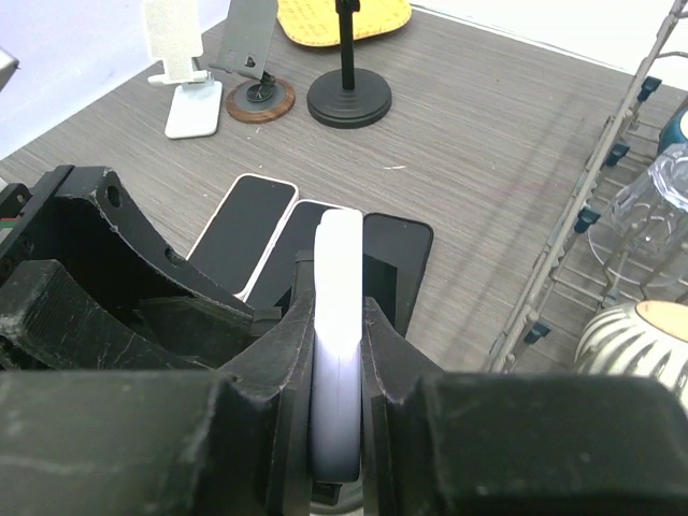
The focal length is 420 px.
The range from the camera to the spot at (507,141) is 0.50 m.
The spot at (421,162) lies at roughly 0.49 m from the camera.
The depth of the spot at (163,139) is 0.53 m.
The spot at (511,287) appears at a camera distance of 0.39 m.
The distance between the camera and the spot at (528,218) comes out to 0.44 m.
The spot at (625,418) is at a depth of 0.03 m.
